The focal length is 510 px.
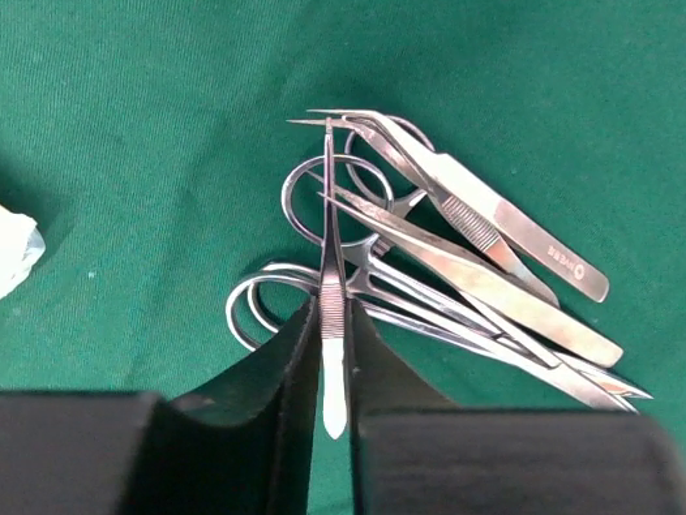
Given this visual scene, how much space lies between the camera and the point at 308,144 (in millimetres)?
141

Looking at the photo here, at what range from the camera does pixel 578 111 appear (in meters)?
0.145

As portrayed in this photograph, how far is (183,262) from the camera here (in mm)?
150

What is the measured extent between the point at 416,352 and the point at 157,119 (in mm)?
106

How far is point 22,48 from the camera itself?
125 mm

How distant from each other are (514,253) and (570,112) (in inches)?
1.75

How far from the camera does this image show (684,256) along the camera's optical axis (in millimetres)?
167

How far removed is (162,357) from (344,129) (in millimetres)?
90

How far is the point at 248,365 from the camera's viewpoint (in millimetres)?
94

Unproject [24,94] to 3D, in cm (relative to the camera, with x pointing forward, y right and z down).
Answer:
(12.9, -8.1, -4.1)

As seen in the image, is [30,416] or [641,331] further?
[641,331]

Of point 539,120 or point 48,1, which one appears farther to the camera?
point 539,120

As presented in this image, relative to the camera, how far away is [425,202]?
149 millimetres

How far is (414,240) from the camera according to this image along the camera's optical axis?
0.137 meters

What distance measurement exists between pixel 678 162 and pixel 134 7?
0.530 feet

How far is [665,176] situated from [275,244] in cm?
12.2

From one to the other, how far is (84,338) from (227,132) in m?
0.077

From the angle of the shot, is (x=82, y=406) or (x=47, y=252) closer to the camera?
(x=82, y=406)

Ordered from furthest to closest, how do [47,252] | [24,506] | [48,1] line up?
[47,252] > [48,1] > [24,506]

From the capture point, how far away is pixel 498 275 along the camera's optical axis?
152 mm

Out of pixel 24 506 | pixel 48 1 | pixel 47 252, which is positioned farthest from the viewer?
pixel 47 252

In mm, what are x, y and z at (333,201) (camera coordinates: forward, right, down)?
(132, -2, -15)

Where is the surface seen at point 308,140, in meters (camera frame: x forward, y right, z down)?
(0.141, -0.009, -0.032)
